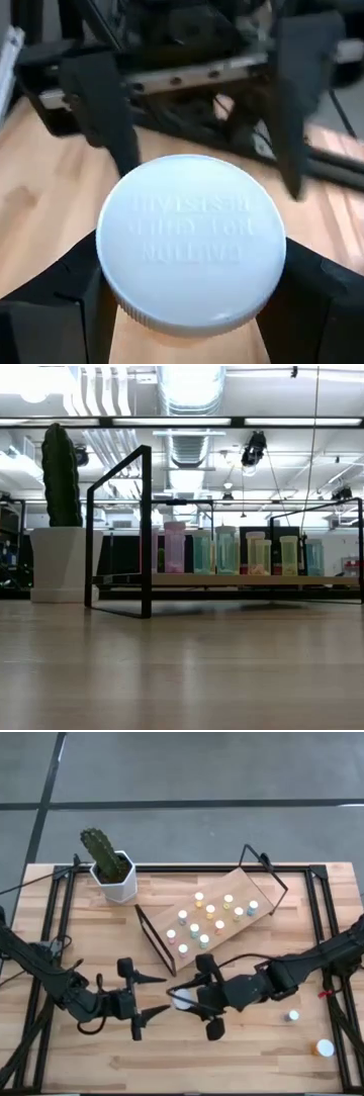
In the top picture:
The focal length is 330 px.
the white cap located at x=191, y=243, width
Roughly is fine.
Measured across, the white cap located at x=191, y=243 comes to 4 centimeters.

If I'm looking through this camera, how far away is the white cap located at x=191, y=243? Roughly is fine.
The camera is separated from the white cap located at x=191, y=243 by 7 centimeters.

